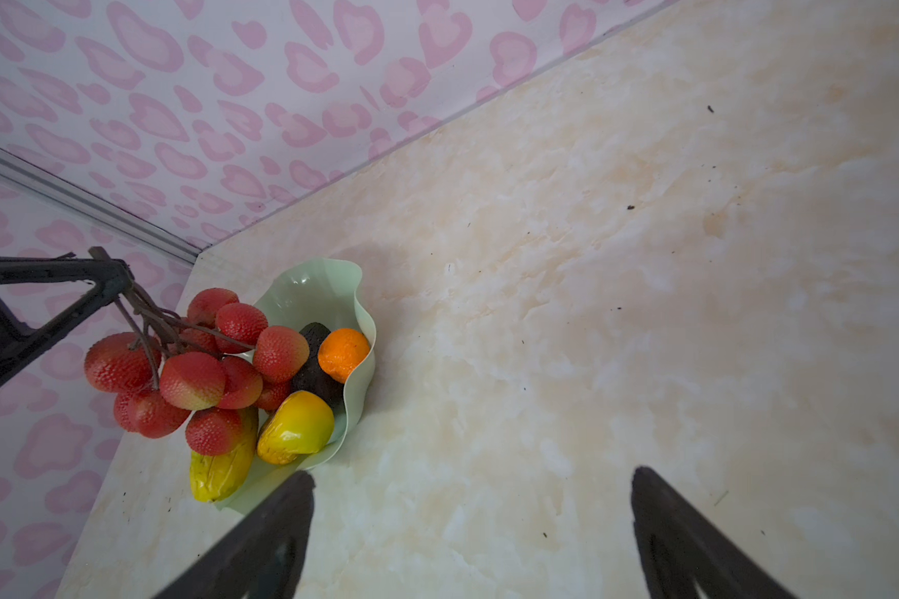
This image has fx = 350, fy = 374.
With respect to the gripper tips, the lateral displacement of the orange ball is 4.2in to the left.
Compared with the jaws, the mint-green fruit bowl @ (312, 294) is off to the left.
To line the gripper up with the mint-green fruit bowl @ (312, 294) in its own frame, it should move 6.6in to the left and 3.5in down.
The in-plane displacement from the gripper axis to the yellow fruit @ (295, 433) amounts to 5.1in to the left and 4.8in down.
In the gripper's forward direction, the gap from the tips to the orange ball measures 7.5in.
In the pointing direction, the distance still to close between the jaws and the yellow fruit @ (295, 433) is 5.0in.
